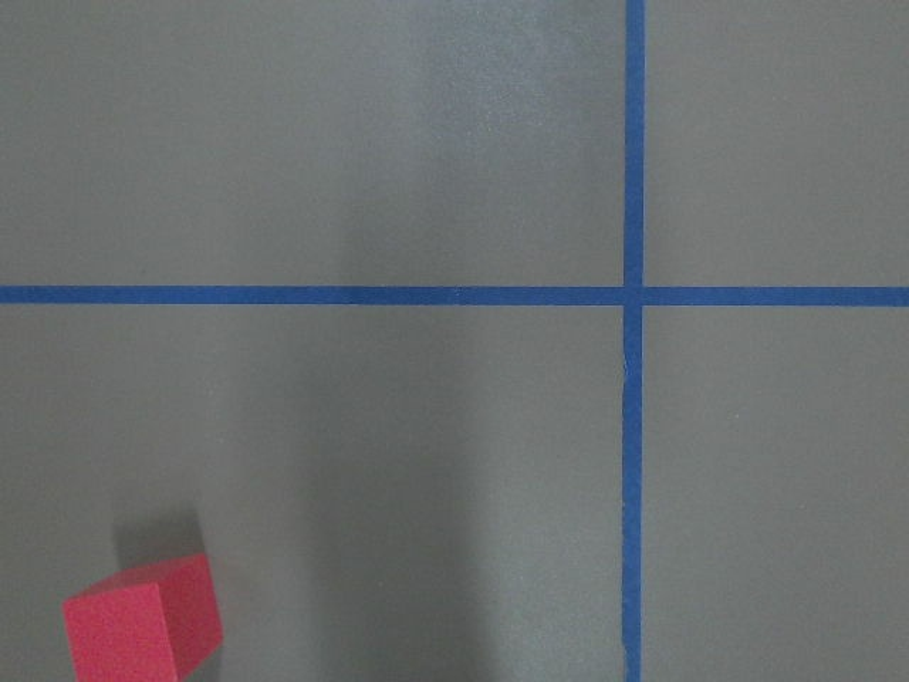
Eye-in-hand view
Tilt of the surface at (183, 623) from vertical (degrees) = 0
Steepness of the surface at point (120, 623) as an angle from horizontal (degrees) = 2
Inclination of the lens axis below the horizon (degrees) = 86
